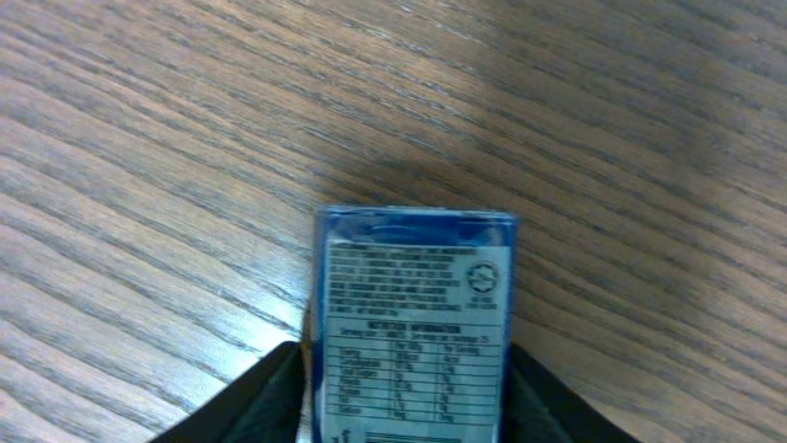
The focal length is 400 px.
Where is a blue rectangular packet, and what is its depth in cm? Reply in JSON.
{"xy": [417, 289], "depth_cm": 7.4}
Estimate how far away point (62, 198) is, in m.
0.102
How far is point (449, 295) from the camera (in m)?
0.074
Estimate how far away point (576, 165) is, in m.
0.093
